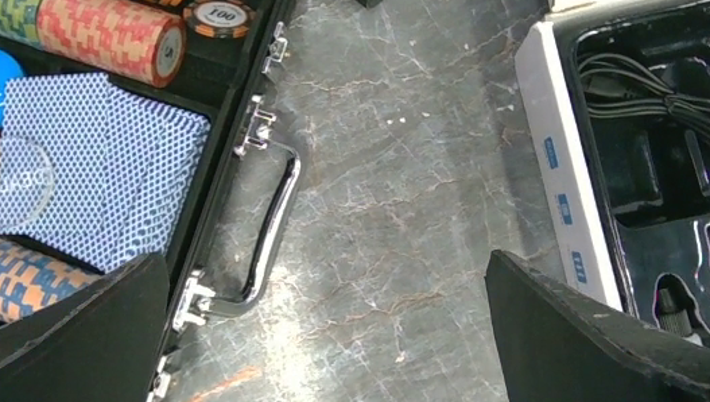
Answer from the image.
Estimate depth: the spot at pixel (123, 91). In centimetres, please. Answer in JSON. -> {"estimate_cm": 31.3}
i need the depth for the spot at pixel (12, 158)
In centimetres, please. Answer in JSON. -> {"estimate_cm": 31.0}
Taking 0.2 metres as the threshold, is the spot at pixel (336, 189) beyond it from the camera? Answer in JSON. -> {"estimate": true}
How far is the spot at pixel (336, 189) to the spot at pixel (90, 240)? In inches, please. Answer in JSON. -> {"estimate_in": 5.3}
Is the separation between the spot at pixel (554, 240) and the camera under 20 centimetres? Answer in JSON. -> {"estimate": false}
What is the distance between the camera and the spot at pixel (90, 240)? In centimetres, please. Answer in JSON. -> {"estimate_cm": 30.4}
